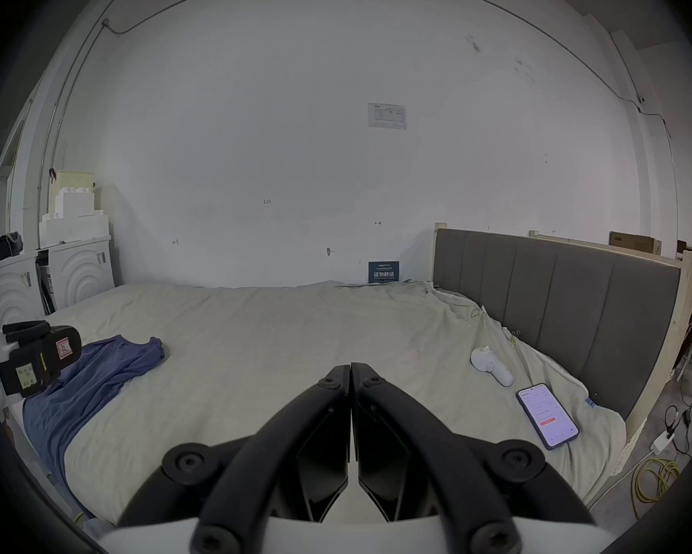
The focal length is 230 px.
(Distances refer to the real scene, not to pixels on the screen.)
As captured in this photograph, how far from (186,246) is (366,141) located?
1238mm

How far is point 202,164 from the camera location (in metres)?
1.094

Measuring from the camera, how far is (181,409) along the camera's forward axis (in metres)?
0.338

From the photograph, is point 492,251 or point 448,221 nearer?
point 492,251

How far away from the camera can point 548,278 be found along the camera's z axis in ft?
1.375

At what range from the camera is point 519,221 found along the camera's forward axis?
1.267 metres

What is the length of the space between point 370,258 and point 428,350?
78.4 cm

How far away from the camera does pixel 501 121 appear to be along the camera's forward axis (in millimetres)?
1089

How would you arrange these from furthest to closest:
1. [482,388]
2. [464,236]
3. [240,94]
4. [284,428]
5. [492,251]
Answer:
[240,94]
[464,236]
[492,251]
[482,388]
[284,428]

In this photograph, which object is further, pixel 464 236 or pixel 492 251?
pixel 464 236

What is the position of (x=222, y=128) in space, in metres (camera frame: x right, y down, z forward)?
(-0.739, -0.860, 1.053)

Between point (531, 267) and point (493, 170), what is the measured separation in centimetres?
106.1

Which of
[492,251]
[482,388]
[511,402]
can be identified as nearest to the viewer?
[511,402]

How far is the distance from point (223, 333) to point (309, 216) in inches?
30.37

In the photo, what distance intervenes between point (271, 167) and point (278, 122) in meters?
0.276

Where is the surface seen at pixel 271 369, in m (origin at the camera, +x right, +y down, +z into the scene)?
(-0.177, 0.220, 0.503)

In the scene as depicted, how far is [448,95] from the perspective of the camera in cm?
105.4

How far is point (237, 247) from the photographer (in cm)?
122.0

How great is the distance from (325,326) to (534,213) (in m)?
1.633

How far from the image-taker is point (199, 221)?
1.172 m

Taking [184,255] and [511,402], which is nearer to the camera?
[511,402]

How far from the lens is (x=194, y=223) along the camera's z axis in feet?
3.847

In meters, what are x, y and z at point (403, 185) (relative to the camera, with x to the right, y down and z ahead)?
(0.321, -0.510, 1.193)
